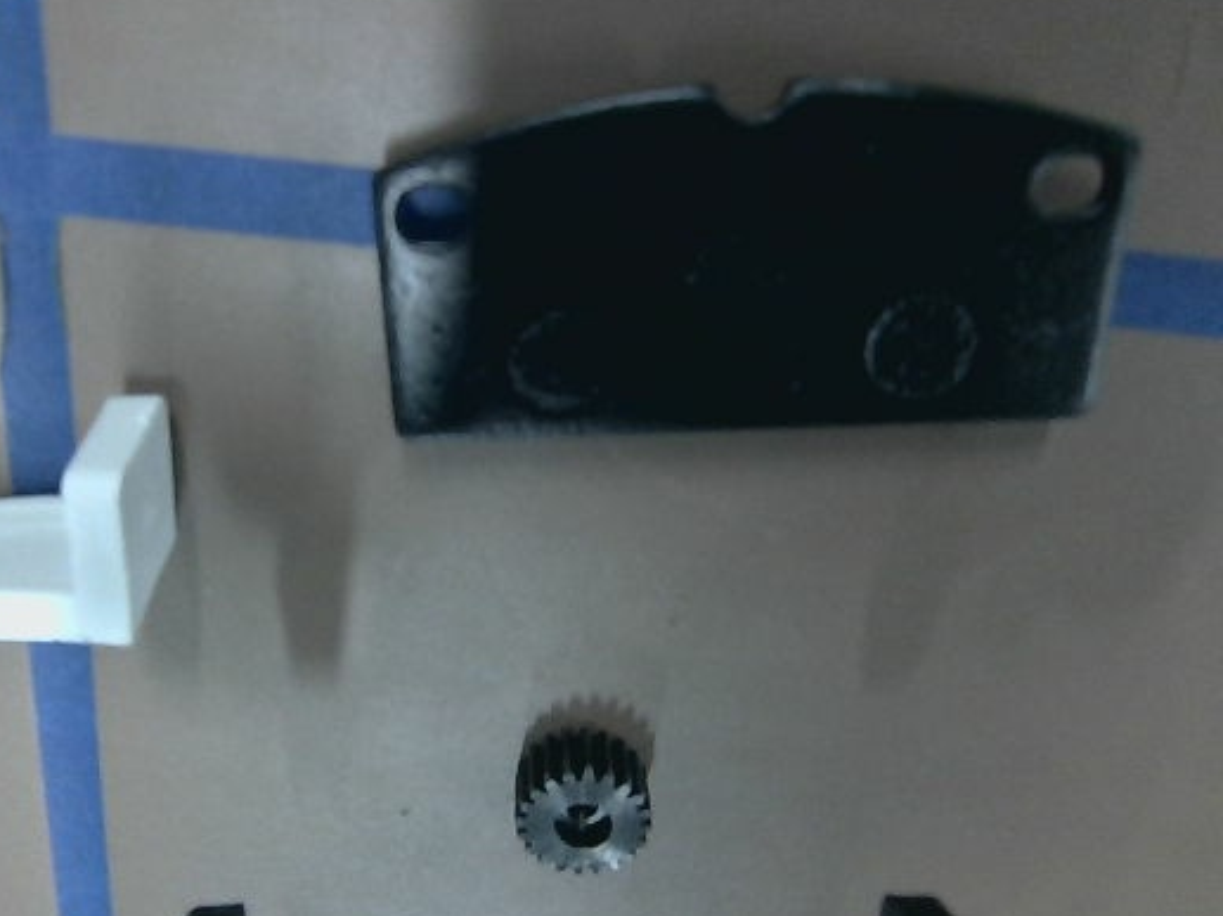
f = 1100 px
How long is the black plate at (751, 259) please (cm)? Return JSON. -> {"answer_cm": 8.9}
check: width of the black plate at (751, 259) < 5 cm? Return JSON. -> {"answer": true}
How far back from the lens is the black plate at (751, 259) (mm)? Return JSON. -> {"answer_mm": 133}
